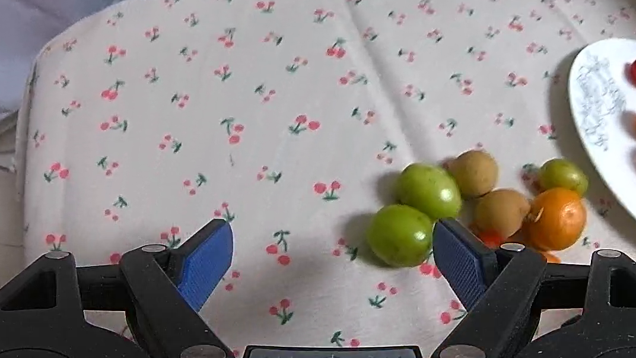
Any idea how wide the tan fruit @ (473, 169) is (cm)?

~2.4 cm

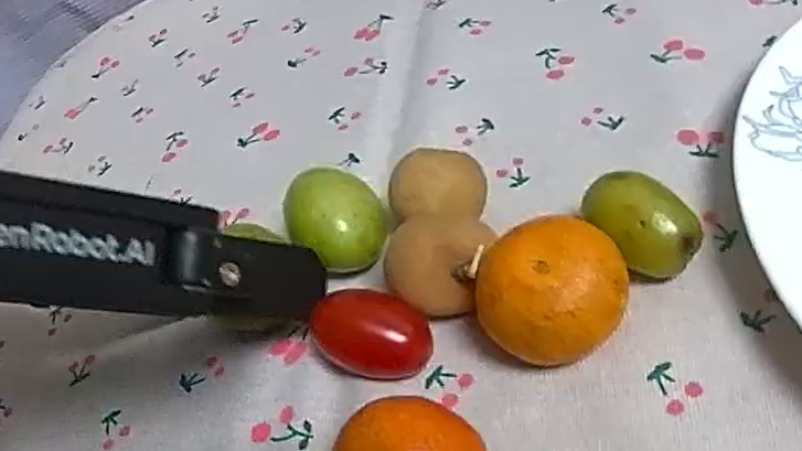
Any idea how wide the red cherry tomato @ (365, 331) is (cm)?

~2.0 cm

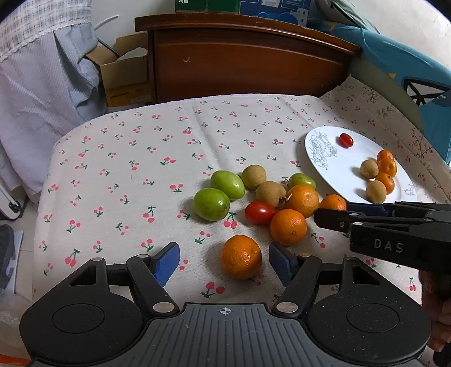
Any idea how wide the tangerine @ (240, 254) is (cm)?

~3.0 cm

